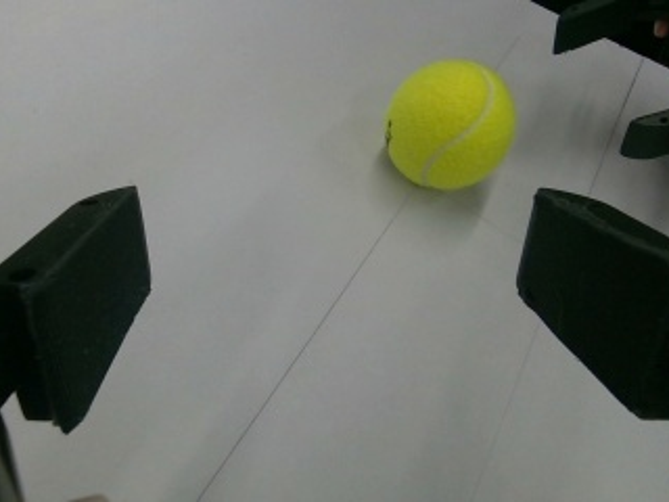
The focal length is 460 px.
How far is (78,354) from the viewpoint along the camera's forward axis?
7.2 centimetres

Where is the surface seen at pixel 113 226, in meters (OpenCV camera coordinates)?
(-0.042, -0.005, 0.083)

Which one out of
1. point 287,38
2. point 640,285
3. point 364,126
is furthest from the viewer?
point 287,38

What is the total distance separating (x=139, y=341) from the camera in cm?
18.6

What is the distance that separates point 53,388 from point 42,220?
0.543 feet

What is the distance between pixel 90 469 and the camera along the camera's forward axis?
0.522 feet

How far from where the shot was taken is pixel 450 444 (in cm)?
19.8

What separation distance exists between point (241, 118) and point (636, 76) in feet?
1.076

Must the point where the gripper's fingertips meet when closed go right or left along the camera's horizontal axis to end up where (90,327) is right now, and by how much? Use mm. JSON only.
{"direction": "left", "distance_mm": 40}

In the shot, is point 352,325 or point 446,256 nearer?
point 352,325

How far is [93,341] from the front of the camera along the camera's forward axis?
0.076 metres

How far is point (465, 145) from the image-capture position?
0.726 feet

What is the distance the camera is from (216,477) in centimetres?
16.9

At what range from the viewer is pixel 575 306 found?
0.287 ft

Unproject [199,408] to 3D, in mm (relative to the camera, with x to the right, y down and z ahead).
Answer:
(-54, 63, 179)

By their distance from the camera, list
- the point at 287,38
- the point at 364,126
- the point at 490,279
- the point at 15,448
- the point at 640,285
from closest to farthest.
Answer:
the point at 640,285, the point at 15,448, the point at 490,279, the point at 364,126, the point at 287,38

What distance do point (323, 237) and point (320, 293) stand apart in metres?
0.032

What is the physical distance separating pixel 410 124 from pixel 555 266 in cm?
14.8

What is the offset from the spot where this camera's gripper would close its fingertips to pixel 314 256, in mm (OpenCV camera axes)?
(-8, 7, 120)

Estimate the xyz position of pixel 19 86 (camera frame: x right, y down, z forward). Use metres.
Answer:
(-0.171, -0.090, 0.235)

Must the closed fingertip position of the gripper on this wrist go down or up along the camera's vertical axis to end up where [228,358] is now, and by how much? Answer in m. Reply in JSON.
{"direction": "down", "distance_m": 0.051}

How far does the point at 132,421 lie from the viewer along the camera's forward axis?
0.170m

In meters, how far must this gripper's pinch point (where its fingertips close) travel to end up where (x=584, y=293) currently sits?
0.054

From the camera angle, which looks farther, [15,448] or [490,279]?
[490,279]

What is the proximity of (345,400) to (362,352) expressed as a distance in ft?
0.077

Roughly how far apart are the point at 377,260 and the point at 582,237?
0.153 meters

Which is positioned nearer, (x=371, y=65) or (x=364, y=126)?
(x=364, y=126)
